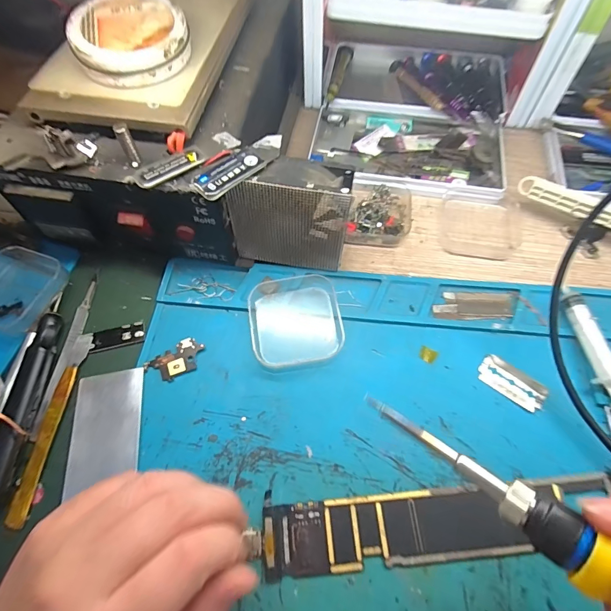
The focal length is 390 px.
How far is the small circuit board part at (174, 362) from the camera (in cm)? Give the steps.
Edge pixels: (146, 369), (194, 339)
Actual size ≈ 4.0 cm
Size in pixels = √((194 - 146)² + (369 - 339)²) = 57 px
Distance from the camera = focal length × actual size / size in pixels = 390 × 4.0 / 57 = 27.4 cm
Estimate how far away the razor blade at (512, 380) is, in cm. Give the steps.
Edge pixels: (480, 363), (543, 405)
Actual size ≈ 5.1 cm
Size in pixels = √((543 - 480)² + (405 - 363)²) = 76 px
Distance from the camera = focal length × actual size / size in pixels = 390 × 5.1 / 76 = 26.2 cm
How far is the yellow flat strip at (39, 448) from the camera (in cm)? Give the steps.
Edge pixels: (69, 365), (11, 530)
Actual size ≈ 11.1 cm
Size in pixels = √((69 - 11)² + (530 - 365)²) = 175 px
Distance from the camera = focal length × actual size / size in pixels = 390 × 11.1 / 175 = 24.7 cm
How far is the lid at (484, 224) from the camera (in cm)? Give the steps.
Edge pixels: (438, 224), (520, 224)
Actual size ≈ 7.0 cm
Size in pixels = 520 - 438 = 82 px
Distance from the camera = focal length × actual size / size in pixels = 390 × 7.0 / 82 = 33.3 cm
